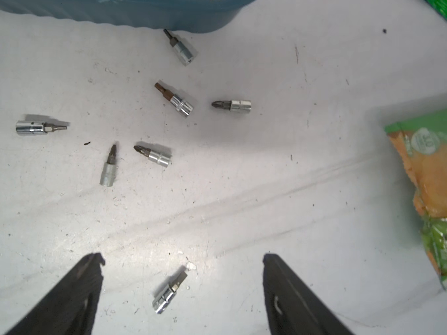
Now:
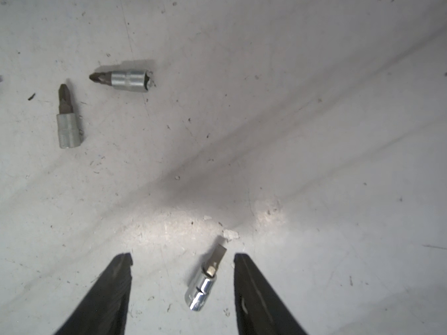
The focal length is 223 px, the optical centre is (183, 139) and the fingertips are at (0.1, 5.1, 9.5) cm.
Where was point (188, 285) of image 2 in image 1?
[154, 296]
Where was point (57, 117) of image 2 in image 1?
[104, 164]
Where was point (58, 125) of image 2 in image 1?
[104, 169]
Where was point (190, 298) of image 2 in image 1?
[157, 304]
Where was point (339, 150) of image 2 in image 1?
[260, 229]
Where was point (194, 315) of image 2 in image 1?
[152, 319]
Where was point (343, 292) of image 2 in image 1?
[246, 315]
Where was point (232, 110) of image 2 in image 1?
[211, 191]
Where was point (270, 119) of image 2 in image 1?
[229, 202]
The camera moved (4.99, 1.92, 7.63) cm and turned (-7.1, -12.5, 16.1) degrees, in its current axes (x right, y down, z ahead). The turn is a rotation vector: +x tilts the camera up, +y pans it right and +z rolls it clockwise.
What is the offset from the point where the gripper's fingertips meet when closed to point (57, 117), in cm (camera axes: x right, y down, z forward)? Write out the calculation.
Match in image 1: (104, 164)
Lens distortion: small
With the camera's turn undone = (104, 164) rotated by (7.1, 12.5, -16.1) degrees = (161, 149)
Shift in x = 161 - 57 = 104 px
Pixels from centre = 161 - 183 = -22 px
Depth = (focal length · move right - pixels from centre · move ahead) / shift = (223 · 4.99 - (-22) · 7.63) / 104 = (1112.77 - (-167.86)) / 104 = 1280.63 / 104 = 12.3 cm
Right of the camera = (x - centre x) · depth / focal length = (57 - 183) · 12.3 / 223 = -6.9 cm
Down from the camera = (y - centre y) · depth / focal length = (117 - 139) · 12.3 / 223 = -1.2 cm
Offset = (right, down, depth) - fingertips = (-6.9, -1.2, 12.3) - (0.1, 5.1, 9.5) = (-7.0, -6.3, 2.8) cm
Between the fingers? no
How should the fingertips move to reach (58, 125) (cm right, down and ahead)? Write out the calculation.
Match in image 1: (104, 169)
Lens distortion: small
With the camera's turn undone = (104, 169) rotated by (7.1, 12.5, -16.1) degrees = (163, 154)
Shift in x = 163 - 58 = 105 px
Pixels from centre = 163 - 183 = -20 px
Depth = (focal length · move right - pixels from centre · move ahead) / shift = (223 · 4.99 - (-20) · 7.63) / 105 = (1112.77 - (-152.6)) / 105 = 1265.37 / 105 = 12.1 cm
Right of the camera = (x - centre x) · depth / focal length = (58 - 183) · 12.1 / 223 = -6.8 cm
Down from the camera = (y - centre y) · depth / focal length = (125 - 139) · 12.1 / 223 = -0.8 cm
Offset = (right, down, depth) - fingertips = (-6.8, -0.8, 12.1) - (0.1, 5.1, 9.5) = (-6.9, -5.9, 2.6) cm
Between the fingers? no
